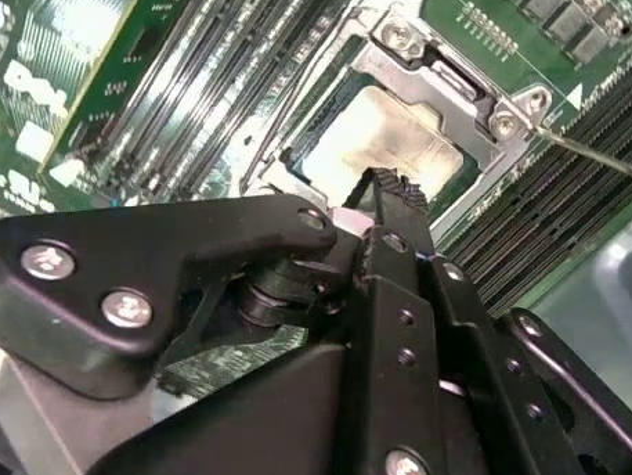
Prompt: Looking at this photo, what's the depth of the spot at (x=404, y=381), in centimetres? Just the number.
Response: 7.6

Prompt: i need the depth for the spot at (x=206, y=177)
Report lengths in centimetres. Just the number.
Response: 19.5

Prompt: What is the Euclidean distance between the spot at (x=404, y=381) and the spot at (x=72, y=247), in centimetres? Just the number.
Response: 4.8

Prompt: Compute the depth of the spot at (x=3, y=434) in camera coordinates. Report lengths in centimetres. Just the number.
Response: 7.6

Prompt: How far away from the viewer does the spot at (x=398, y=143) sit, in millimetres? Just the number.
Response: 178

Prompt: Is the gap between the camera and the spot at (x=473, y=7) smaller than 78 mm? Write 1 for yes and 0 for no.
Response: 0

